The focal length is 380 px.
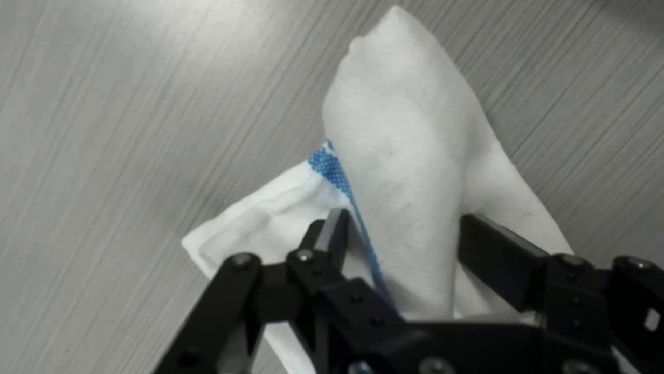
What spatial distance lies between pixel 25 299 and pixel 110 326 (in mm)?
48

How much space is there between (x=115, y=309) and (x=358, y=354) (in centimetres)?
16.7

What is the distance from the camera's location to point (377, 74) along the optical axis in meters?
0.146

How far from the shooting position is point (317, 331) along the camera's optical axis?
10.3 centimetres

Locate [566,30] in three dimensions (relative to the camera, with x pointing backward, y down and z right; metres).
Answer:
(-0.147, -0.061, 0.090)

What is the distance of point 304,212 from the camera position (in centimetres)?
17.0

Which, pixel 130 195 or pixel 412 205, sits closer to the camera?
pixel 412 205

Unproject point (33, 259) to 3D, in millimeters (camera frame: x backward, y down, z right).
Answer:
(-196, 36, -154)

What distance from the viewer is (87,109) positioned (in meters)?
0.175

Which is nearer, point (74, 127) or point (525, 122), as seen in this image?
point (525, 122)

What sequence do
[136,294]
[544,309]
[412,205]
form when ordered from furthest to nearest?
[136,294] > [412,205] > [544,309]

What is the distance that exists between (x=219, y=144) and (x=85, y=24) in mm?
77

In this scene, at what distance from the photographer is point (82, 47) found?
16.9cm

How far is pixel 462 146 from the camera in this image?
5.75 inches

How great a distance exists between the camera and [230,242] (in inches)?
6.89

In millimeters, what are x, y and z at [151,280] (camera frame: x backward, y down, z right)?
(-192, 46, -91)

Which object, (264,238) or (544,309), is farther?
(264,238)

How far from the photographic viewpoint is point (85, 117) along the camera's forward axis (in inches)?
6.93

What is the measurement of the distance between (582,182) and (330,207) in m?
0.106

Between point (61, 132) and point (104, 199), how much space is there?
0.036m

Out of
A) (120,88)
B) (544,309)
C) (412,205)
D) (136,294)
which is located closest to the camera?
(544,309)

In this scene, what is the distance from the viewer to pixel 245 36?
0.526 feet

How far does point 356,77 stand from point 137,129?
103mm
